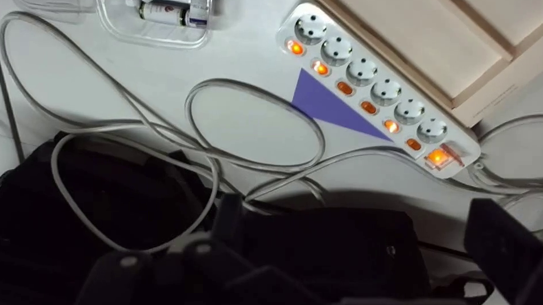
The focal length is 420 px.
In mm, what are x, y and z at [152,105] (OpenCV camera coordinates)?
(-190, -75, 677)

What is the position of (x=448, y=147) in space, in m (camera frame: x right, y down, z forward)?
(0.240, -0.007, 0.564)

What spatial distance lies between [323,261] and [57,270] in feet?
1.211

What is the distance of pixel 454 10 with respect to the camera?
0.500m

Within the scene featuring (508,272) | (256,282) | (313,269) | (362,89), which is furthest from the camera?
(313,269)

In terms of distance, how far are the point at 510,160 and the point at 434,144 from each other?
0.129m

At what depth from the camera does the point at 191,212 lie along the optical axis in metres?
0.726

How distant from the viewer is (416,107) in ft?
1.830

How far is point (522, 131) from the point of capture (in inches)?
22.53

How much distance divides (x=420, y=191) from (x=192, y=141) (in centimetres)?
37.7

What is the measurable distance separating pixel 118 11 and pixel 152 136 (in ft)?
0.675

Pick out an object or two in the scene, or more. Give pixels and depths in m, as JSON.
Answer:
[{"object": "white power strip", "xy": [377, 99], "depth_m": 0.556}, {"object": "larger lit square switch", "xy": [438, 156], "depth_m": 0.574}]

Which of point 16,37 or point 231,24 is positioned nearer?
point 231,24

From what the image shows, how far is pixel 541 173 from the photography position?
0.600m

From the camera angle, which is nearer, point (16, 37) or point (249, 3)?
point (249, 3)

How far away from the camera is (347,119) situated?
24.34 inches

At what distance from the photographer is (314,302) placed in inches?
3.41

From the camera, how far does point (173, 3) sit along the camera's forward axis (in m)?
0.568
